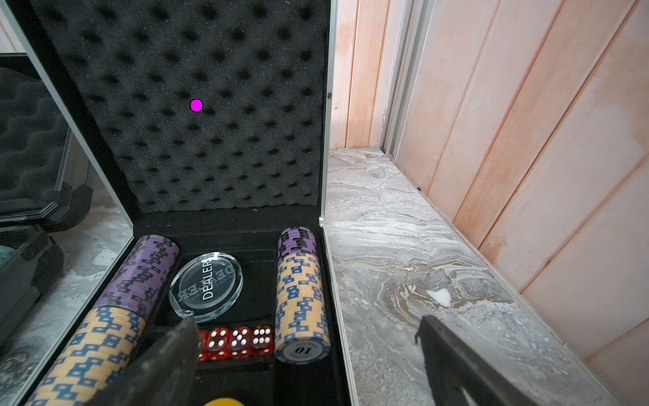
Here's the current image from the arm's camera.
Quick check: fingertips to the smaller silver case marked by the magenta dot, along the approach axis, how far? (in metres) 0.14
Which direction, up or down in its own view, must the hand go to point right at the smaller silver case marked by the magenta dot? up
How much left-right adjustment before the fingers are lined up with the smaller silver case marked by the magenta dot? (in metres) left by 0.10
